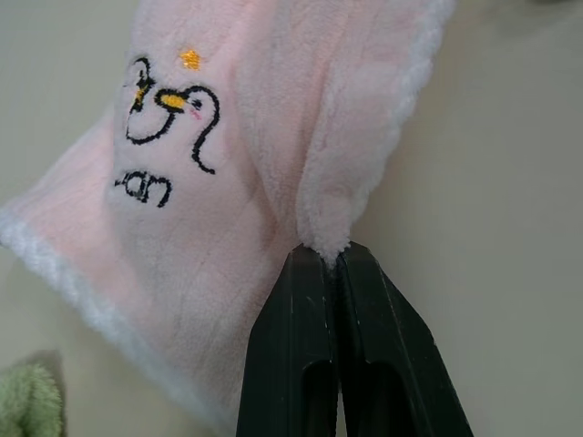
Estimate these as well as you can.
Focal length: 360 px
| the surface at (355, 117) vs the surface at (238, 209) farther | the surface at (238, 209) |
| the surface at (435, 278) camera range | 0.088 metres |
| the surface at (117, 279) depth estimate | 0.117 metres |
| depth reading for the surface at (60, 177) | 0.137 metres |
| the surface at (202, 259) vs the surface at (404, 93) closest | the surface at (404, 93) |
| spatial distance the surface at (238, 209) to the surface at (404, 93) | 0.054 metres |
